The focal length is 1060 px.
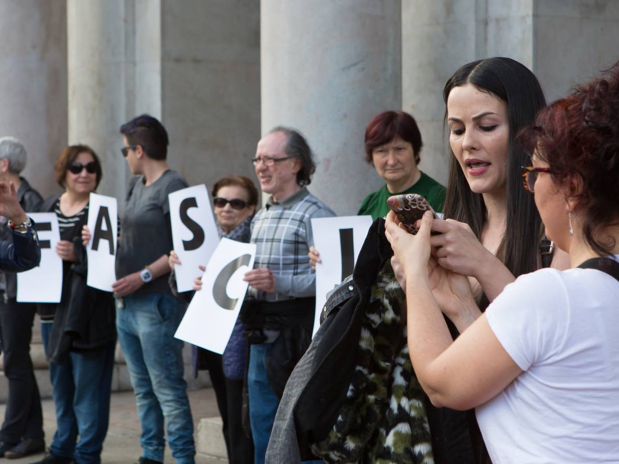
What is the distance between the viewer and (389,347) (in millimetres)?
2784

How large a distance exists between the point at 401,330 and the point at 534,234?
46 cm

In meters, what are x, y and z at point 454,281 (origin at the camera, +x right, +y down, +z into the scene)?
(0.35, 0.12, 2.60)

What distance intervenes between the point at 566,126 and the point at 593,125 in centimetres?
6

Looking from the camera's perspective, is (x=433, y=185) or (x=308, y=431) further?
(x=433, y=185)

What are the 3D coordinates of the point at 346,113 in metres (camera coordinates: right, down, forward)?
(0.22, -0.72, 6.48)

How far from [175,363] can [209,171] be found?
3.51 m

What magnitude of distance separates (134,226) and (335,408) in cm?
479

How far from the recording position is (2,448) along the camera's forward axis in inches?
306

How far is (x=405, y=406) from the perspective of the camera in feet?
8.96

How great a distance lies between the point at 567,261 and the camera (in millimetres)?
2711

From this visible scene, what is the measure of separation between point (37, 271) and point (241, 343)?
2.06 metres

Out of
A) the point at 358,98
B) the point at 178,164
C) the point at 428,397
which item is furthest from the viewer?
the point at 178,164

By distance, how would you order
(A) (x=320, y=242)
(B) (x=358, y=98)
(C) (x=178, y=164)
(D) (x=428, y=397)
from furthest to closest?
(C) (x=178, y=164), (B) (x=358, y=98), (A) (x=320, y=242), (D) (x=428, y=397)

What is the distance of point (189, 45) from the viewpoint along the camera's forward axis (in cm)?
1015

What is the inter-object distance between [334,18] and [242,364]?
216 cm

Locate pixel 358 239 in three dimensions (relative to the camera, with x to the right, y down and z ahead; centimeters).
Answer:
(25, 4, 536)

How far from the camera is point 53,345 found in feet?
24.4

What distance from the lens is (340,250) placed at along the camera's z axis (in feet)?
17.7

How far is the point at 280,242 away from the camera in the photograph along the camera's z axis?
19.3 ft

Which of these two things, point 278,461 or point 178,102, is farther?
point 178,102

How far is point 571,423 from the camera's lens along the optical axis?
216 cm
